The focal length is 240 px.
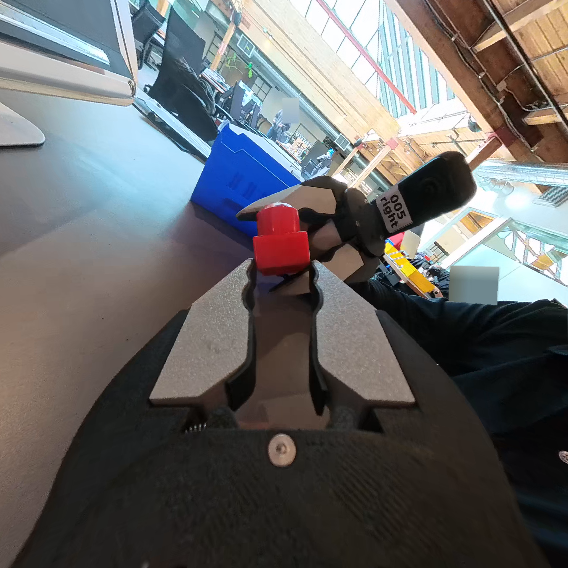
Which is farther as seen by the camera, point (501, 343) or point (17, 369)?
point (501, 343)

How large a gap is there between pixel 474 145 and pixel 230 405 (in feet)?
20.49

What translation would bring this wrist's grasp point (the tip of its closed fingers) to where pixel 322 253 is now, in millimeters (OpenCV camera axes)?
(39, -16, 85)

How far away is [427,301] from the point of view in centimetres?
44.8

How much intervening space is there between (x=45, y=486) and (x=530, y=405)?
0.45m

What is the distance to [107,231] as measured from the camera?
0.20 m

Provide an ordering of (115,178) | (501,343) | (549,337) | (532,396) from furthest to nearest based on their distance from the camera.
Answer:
(501,343)
(549,337)
(532,396)
(115,178)

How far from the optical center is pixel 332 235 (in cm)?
23.0

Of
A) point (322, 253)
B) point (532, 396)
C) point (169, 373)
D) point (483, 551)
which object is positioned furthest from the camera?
point (532, 396)

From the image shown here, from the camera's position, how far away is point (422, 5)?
2.97 m

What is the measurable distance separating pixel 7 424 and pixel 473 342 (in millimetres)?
524

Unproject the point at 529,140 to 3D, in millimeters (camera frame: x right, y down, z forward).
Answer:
(3559, -2081, 3460)

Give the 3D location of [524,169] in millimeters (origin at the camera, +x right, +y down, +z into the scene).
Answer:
(3335, -1589, 3311)

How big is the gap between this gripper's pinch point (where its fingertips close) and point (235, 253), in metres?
0.19

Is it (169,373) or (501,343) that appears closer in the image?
(169,373)

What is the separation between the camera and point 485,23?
117.29 inches

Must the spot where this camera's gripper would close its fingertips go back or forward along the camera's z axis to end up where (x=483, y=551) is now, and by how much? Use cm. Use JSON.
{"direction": "back", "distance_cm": 11.4}

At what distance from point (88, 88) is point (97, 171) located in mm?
115

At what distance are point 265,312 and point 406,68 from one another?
6.73 meters

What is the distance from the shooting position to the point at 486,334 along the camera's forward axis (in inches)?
15.11

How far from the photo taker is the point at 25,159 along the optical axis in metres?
0.20

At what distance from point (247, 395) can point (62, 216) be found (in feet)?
0.69

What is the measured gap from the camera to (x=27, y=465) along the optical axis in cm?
9.1

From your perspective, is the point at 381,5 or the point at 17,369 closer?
the point at 17,369

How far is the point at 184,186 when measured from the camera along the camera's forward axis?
37.1 cm

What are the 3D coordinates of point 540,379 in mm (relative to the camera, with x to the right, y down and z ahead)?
(329, 123, 306)

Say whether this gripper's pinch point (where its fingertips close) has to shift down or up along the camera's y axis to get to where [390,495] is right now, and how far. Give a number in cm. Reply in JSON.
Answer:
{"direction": "down", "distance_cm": 5.4}
